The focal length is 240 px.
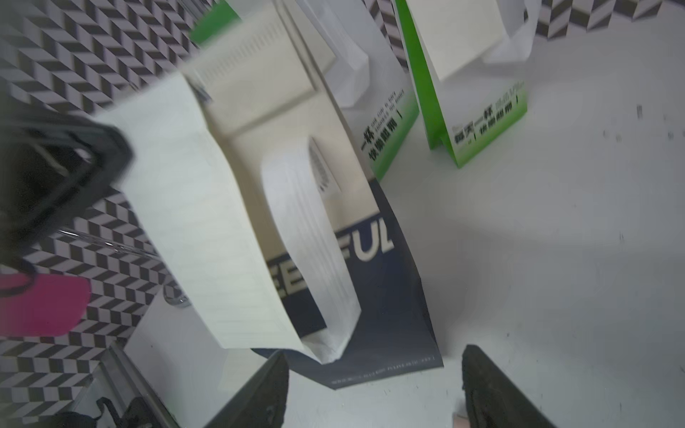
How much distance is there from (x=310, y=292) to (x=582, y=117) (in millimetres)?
388

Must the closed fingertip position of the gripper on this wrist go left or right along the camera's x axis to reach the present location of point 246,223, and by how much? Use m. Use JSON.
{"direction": "left", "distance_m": 0.059}

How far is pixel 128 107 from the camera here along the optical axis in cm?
11.1

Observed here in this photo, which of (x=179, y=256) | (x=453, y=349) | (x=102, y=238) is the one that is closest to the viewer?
(x=179, y=256)

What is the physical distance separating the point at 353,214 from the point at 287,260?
0.145ft

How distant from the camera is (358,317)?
15.1 cm

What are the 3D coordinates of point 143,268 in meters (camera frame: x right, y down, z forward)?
(-0.513, 0.097, 0.558)

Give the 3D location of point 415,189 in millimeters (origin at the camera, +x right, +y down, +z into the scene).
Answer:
(82, -49, 362)

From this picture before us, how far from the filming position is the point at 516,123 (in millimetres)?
343

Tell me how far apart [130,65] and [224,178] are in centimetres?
64.6

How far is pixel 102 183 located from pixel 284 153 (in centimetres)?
9.8

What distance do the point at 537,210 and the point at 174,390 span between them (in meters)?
0.583

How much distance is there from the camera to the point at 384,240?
13.1 cm

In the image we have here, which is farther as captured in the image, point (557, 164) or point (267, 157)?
point (557, 164)

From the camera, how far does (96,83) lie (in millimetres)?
474

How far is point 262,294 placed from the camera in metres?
0.133

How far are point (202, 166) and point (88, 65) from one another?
0.623 meters

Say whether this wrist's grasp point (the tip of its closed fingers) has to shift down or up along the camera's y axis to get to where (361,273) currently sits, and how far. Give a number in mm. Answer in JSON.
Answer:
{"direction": "up", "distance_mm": 24}

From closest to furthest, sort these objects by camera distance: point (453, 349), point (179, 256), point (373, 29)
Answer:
1. point (179, 256)
2. point (453, 349)
3. point (373, 29)

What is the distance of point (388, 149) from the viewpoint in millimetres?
409

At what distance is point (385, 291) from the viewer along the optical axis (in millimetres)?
144

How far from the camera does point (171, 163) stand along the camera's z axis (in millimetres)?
119

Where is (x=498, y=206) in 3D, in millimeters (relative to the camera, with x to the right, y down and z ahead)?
(169, -21, 297)

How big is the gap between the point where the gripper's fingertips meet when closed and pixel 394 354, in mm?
116

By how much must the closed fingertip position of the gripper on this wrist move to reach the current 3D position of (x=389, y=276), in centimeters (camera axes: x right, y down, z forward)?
(1.5, -2.2, 4.4)

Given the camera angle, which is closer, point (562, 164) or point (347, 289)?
point (347, 289)
